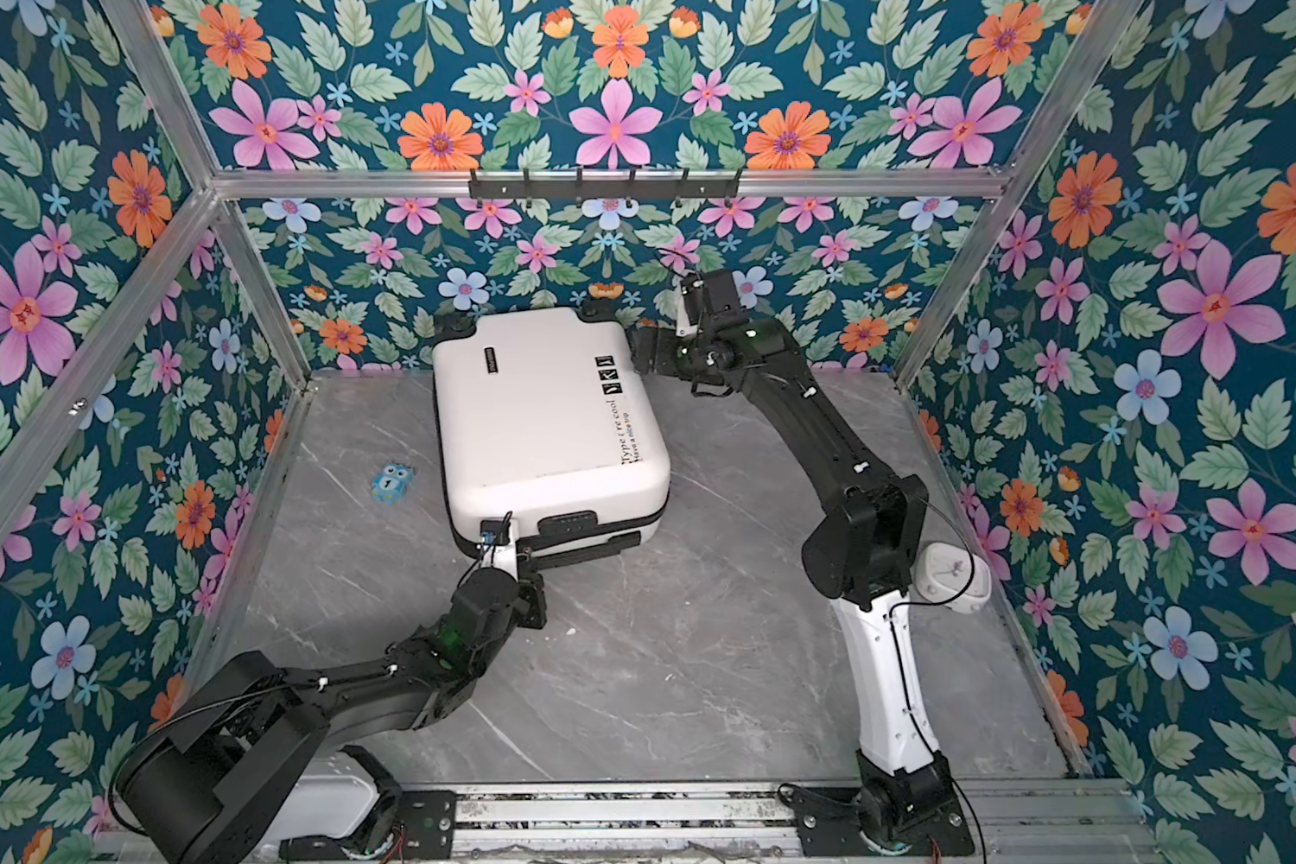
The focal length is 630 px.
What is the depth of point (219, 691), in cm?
46.1
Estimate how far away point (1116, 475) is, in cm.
80.5
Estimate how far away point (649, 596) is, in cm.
93.8
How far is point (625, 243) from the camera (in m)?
1.05
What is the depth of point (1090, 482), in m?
0.84
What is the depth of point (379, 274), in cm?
108.8
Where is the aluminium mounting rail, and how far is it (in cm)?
(694, 825), 76.1 cm
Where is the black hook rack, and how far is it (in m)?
(579, 187), 0.941 m
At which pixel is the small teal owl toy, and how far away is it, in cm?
(390, 486), 104.4 cm
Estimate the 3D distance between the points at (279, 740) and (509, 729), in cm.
43.9
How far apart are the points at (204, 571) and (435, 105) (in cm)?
76.6
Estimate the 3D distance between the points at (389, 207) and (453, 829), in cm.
86.7
